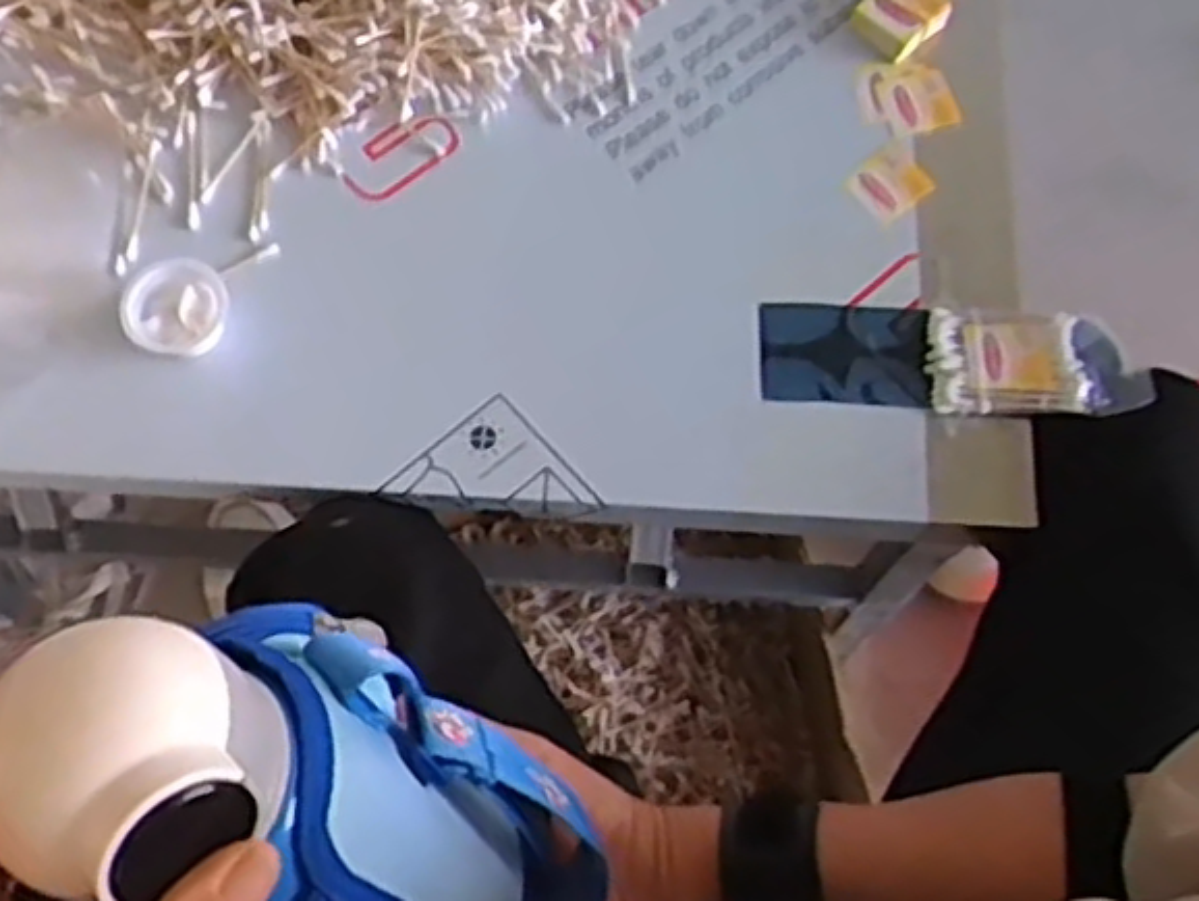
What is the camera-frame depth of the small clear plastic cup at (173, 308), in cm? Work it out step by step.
Edges: (118, 307), (228, 307)
Real size across the line of sight ≈ 5.9 cm
Apparent size = 228 − 118 = 110 px
Focal length ≈ 1240 px
Distance = focal length × real size ÷ apparent size = 1240 × 5.9 ÷ 110 = 66.5 cm
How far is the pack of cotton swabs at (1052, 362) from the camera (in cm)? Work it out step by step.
Edges: (924, 369), (1150, 377)
Real size across the line of sight ≈ 12.3 cm
Apparent size = √((1150 − 924)² + (377 − 369)²) = 226 px
Distance = focal length × real size ÷ apparent size = 1240 × 12.3 ÷ 226 = 67.5 cm
